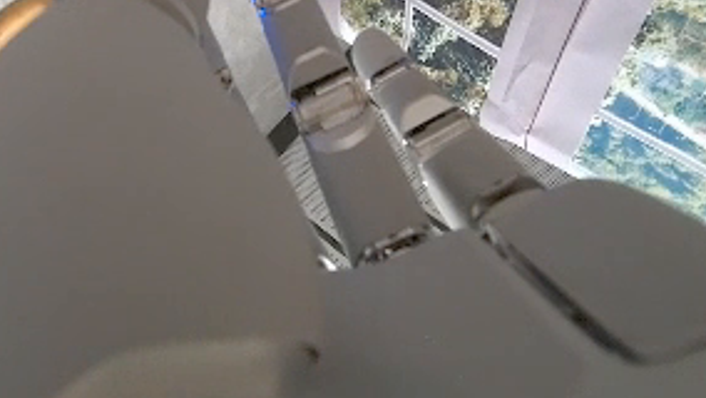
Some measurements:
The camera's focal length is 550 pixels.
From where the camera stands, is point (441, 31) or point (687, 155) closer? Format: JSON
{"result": "point (687, 155)"}
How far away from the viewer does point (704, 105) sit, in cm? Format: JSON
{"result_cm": 49.5}
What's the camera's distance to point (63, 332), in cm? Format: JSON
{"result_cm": 4.4}
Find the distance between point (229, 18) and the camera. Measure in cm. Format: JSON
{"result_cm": 126.6}
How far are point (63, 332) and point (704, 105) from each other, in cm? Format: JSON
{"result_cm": 54.1}
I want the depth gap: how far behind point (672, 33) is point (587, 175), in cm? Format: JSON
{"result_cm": 14.0}
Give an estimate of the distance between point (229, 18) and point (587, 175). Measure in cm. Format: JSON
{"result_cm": 91.3}
